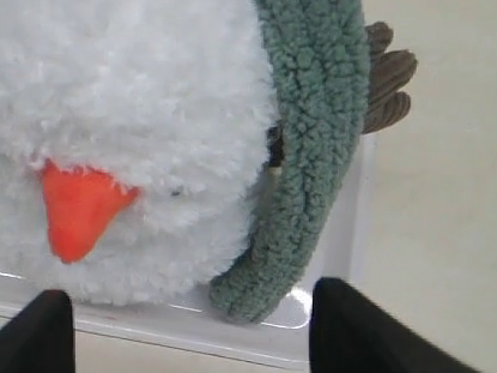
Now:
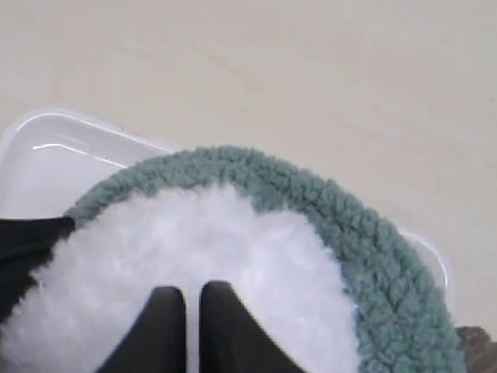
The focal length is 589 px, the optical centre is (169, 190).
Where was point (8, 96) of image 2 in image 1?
out of view
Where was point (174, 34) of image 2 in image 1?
out of view
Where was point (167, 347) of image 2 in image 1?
on the gripper
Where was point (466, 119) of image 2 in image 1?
out of view
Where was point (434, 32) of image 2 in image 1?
out of view
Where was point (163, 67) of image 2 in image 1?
out of view
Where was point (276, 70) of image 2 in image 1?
out of view
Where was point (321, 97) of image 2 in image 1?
out of view
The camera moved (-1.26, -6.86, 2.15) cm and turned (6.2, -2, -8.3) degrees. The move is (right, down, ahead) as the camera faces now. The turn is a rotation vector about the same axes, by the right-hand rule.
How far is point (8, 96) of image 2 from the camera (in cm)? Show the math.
In image 1: out of view, so can't triangulate
Depth ≈ 35.5 cm
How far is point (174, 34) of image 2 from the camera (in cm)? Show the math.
In image 1: out of view, so can't triangulate
Depth ≈ 37.8 cm
